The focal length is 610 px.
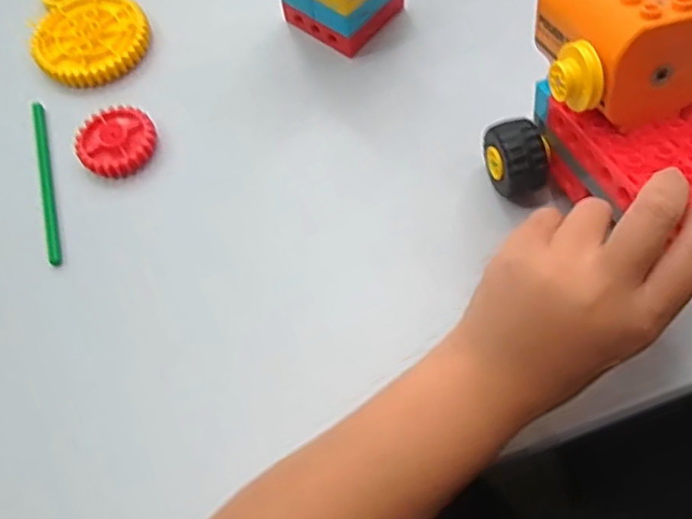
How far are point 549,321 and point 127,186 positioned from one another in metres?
0.277

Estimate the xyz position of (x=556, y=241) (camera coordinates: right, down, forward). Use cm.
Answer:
(8.9, -0.8, 25.4)

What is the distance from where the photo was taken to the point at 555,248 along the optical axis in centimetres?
25.2

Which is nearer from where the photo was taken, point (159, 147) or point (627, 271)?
point (627, 271)

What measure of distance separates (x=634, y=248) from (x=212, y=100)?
297mm

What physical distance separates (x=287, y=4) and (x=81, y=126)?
0.164 m

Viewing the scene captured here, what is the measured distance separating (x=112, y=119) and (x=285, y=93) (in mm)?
115

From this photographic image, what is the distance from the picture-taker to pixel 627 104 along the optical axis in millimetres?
290

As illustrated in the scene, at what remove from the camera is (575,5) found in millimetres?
301

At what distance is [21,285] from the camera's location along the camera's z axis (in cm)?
36.1

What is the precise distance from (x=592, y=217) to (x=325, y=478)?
0.161m

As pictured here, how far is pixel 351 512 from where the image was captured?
26.6 centimetres

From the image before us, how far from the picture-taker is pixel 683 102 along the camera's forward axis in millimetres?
297

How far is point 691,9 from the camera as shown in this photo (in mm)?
262

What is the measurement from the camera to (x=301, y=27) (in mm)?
433

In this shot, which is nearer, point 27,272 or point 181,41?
point 27,272

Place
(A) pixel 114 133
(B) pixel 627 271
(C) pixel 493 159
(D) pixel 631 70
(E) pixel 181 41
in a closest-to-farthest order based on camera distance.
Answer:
(B) pixel 627 271 < (D) pixel 631 70 < (C) pixel 493 159 < (A) pixel 114 133 < (E) pixel 181 41

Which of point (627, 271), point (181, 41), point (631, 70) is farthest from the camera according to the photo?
point (181, 41)

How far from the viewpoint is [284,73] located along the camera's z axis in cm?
42.7

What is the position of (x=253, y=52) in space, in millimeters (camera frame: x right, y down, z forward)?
(-66, -149, 435)

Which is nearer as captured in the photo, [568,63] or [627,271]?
[627,271]

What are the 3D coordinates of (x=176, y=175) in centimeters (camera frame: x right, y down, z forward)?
(-11.1, -5.5, 40.2)

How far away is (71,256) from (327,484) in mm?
218
